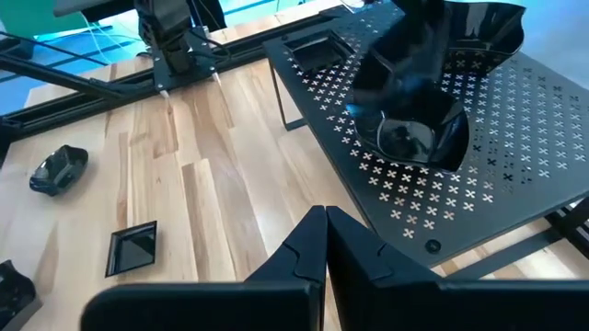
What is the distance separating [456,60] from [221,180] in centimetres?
33.7

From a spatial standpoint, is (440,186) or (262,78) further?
(262,78)

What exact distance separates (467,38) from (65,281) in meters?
0.543

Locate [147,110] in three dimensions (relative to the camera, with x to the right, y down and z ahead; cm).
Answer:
(-29.5, -10.7, 57.5)

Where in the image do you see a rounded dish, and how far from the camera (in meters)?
[415, 138], 0.230 meters

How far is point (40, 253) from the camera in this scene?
1.342 feet

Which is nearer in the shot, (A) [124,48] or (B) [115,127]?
(B) [115,127]

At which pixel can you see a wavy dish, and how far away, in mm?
(487, 33), 281 mm

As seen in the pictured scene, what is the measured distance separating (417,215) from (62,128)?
667mm

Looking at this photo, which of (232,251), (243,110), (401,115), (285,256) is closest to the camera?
(285,256)

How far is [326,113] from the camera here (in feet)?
0.929

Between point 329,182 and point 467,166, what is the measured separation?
21.2 cm

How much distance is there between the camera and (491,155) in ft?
0.754

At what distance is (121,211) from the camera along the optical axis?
43.7 centimetres

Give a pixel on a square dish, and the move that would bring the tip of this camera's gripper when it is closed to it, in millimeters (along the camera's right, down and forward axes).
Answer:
(313, 51), offset (5, -150, 232)

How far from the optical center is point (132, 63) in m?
0.682

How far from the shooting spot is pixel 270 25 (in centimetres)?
70.2

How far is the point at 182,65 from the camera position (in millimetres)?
593

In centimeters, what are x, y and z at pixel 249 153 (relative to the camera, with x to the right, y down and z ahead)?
(-8.0, -2.1, 47.3)

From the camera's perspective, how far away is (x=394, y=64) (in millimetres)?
226
